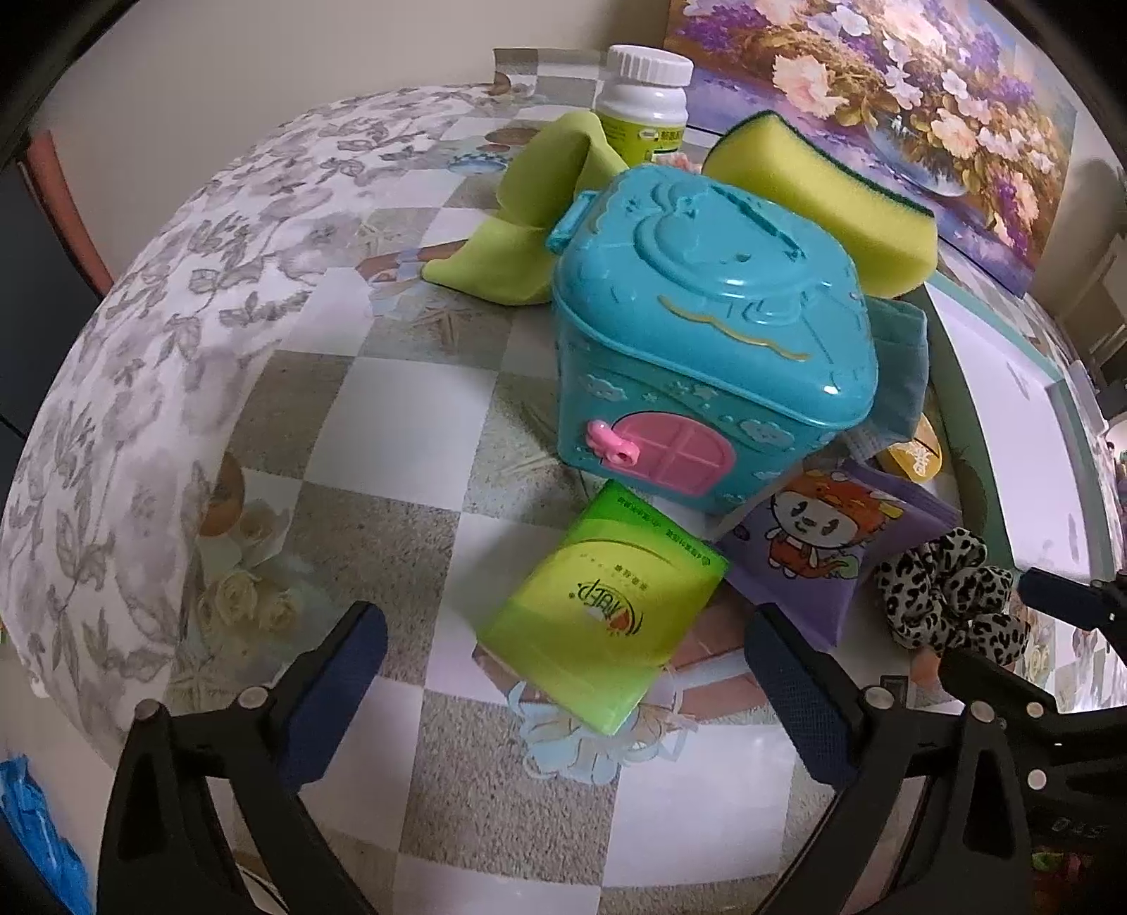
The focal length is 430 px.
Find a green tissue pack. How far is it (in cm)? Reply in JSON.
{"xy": [605, 620], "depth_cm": 11.2}
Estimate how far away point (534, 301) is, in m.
0.181
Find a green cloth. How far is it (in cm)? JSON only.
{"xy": [534, 210], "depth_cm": 19.3}
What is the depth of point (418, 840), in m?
0.099
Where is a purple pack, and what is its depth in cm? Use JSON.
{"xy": [824, 534], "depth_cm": 11.2}
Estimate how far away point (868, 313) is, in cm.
12.9
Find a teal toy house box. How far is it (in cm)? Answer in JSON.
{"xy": [712, 330], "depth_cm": 7.6}
